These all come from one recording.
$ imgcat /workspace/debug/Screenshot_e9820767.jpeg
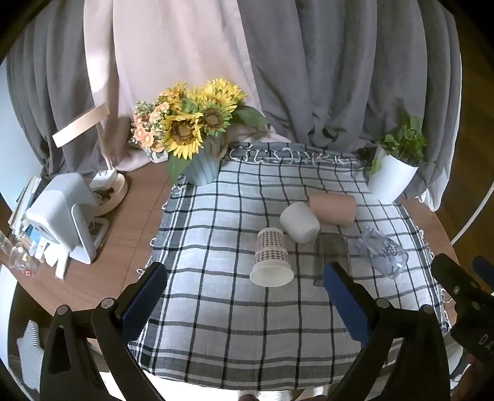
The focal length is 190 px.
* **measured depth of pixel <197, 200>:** 47.3 cm
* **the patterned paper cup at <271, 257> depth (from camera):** 29.1 cm
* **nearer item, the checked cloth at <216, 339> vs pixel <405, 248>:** the checked cloth at <216, 339>
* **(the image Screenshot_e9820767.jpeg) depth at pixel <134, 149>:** 60.9 cm
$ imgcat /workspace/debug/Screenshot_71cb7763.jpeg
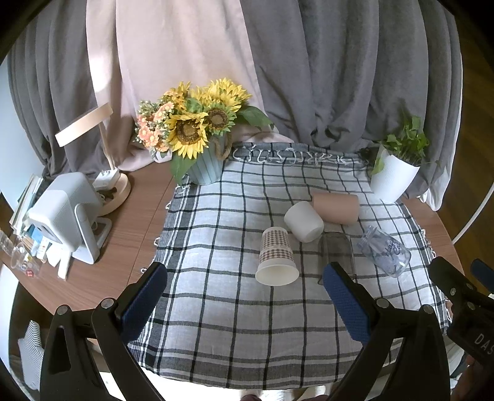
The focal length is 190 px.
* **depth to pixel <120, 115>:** 50.0 cm
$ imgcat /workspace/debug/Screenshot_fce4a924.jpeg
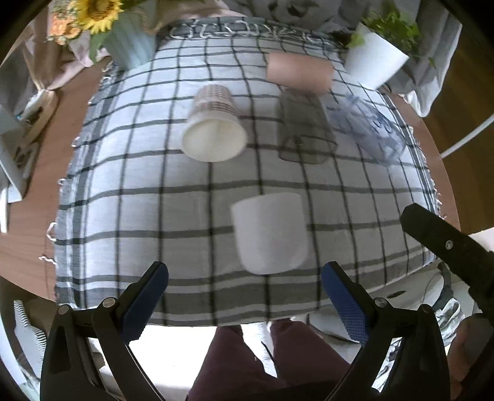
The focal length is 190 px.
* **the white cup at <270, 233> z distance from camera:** 15.4 cm
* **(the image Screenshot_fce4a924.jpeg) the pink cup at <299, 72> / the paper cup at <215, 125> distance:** 18.8 cm
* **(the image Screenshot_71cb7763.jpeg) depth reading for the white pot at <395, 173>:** 38.2 cm
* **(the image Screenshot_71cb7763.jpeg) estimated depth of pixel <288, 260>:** 29.0 cm
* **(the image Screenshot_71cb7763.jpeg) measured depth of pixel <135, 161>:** 60.0 cm
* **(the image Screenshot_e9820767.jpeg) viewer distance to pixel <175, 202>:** 47.2 cm
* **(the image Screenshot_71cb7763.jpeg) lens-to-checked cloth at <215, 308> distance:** 29.5 cm
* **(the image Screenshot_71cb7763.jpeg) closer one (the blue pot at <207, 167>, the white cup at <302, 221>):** the white cup
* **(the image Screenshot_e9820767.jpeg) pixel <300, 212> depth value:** 36.3 cm
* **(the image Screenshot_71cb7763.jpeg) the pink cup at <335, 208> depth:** 37.8 cm
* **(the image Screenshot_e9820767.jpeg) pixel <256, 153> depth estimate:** 57.9 cm
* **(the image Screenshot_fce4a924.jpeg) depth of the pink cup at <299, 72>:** 23.6 cm
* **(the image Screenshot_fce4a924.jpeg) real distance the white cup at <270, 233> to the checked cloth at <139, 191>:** 16.5 cm
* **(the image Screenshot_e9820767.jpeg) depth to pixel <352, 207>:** 36.2 cm
